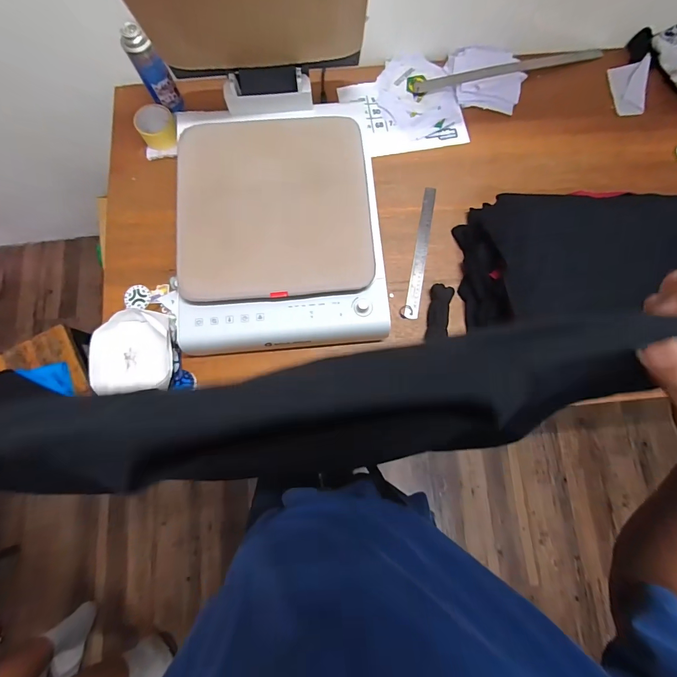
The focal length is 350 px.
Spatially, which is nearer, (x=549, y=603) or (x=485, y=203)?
(x=485, y=203)

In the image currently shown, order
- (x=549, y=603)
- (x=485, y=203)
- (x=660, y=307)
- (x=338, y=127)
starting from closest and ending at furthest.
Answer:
(x=660, y=307) → (x=338, y=127) → (x=485, y=203) → (x=549, y=603)

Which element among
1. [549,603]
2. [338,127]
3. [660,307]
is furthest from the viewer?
[549,603]

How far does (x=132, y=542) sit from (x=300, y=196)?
1.51m

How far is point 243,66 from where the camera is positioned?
732 mm

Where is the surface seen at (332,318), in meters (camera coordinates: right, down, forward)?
(-0.012, -0.040, 0.698)

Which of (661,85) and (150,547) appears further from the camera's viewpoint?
(150,547)

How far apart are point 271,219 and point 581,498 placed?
166.6 cm

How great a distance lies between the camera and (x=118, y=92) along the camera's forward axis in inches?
36.28

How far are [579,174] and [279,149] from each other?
719mm

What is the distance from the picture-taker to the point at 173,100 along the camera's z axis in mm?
861

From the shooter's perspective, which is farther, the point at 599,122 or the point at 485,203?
the point at 599,122

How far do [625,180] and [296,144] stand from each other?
30.83 inches

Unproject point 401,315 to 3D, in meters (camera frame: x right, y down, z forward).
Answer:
(0.141, -0.051, 0.773)

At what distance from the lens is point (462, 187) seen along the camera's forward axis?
805 mm

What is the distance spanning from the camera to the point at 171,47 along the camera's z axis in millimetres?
670

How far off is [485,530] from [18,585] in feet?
6.16

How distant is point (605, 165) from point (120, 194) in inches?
45.83

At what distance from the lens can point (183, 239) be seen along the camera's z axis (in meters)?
0.69

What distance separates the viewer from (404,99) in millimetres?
859

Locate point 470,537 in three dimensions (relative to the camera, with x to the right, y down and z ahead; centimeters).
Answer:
(53.6, 80.9, 141.4)

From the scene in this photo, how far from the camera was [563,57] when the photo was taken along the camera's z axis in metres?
0.87

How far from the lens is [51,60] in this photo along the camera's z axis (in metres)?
1.67
